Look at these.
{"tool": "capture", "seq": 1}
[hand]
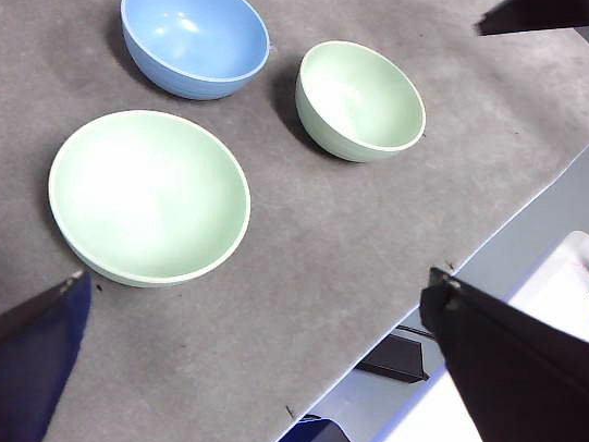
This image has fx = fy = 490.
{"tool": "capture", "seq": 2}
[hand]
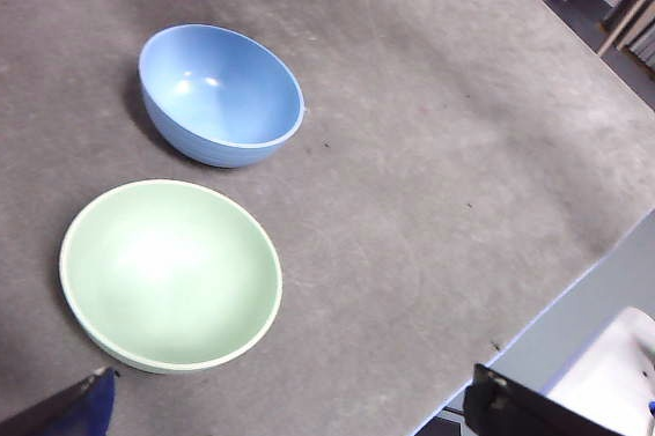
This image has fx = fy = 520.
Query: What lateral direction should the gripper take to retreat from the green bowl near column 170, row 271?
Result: right
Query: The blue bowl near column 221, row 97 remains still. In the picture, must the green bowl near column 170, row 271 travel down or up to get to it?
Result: up
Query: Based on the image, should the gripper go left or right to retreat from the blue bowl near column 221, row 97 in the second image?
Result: right
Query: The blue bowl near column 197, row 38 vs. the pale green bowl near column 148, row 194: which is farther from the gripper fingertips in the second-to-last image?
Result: blue bowl
